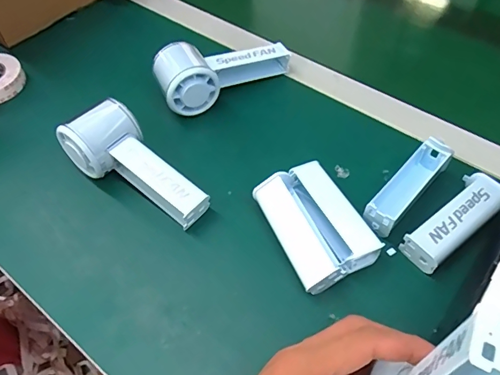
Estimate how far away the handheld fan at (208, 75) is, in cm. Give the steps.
Opposite edges: (152, 69), (288, 70)
Physical span ≈ 14.8 cm
Apparent span = √((288 − 152)² + (70 − 69)²) = 136 px
Focal length ≈ 420 px
Distance = focal length × physical span / apparent span = 420 × 14.8 / 136 = 45.7 cm
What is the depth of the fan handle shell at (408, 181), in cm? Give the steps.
Opposite edges: (444, 143), (371, 228)
Physical span ≈ 10.0 cm
Apparent span = √((444 − 371)² + (228 − 143)²) = 112 px
Distance = focal length × physical span / apparent span = 420 × 10.0 / 112 = 37.5 cm
